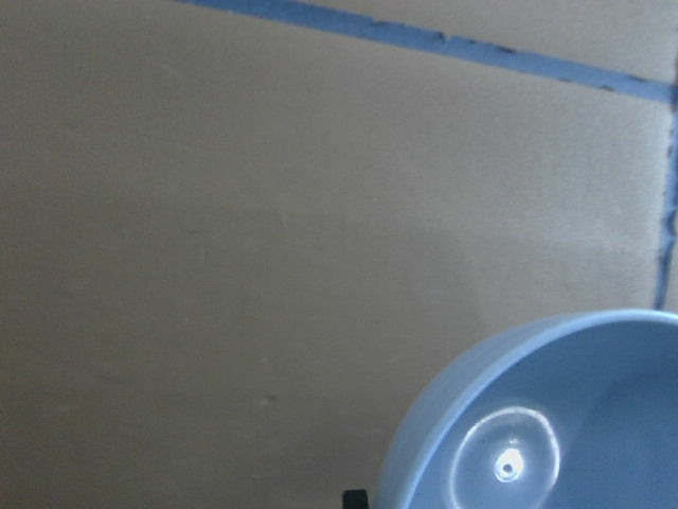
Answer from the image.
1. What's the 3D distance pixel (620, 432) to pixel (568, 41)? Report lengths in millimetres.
177 mm.
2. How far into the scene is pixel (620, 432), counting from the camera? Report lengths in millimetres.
191 mm.
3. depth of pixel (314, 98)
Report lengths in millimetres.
207 mm.
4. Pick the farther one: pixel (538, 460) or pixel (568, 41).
Pixel (568, 41).
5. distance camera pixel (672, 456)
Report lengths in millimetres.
182 mm.
